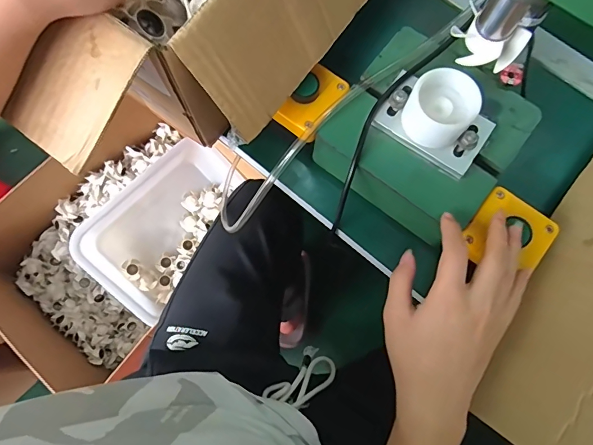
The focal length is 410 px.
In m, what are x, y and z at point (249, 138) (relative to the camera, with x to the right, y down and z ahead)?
(-0.040, -0.072, 0.350)

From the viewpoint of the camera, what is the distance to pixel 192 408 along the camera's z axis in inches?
14.26

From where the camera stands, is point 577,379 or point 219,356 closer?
point 577,379

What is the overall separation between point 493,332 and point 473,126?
0.592 ft

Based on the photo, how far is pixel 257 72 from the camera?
12.90 inches

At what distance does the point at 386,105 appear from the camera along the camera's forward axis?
1.241ft

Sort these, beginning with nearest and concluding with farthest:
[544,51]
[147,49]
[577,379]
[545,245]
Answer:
[147,49] < [577,379] < [545,245] < [544,51]

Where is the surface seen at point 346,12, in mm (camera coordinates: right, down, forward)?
(45, -189, 369)

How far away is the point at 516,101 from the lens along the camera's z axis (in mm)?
387

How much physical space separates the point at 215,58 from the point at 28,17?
11.6 centimetres

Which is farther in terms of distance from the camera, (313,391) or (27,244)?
(27,244)

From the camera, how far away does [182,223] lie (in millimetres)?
924

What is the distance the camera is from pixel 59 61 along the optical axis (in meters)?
0.28

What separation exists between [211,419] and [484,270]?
0.27 metres

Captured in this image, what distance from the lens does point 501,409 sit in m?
0.33

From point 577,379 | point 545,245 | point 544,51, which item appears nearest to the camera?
point 577,379

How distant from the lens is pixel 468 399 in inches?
12.21

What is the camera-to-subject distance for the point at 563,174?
431 mm

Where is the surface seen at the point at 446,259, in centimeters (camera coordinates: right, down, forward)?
(11.5, 2.9, 31.6)

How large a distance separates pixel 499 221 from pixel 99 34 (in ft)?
1.10

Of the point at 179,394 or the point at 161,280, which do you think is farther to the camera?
the point at 161,280

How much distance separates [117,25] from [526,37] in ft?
0.86

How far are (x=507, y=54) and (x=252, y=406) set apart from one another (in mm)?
392
